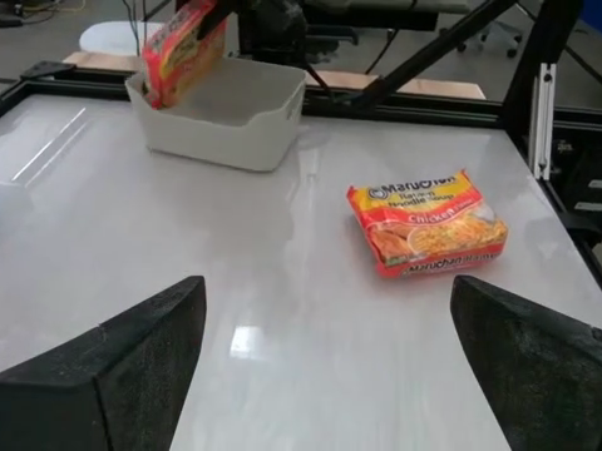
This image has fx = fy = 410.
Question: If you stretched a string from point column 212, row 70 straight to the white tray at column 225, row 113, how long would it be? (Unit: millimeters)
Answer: 59 mm

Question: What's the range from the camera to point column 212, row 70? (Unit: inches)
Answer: 21.4 in

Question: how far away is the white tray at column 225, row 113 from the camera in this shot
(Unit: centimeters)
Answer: 57.7 cm

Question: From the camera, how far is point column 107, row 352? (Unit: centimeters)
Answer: 6.5 cm

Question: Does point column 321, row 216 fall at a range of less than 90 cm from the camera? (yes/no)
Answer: yes

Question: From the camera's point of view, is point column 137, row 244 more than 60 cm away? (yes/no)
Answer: no

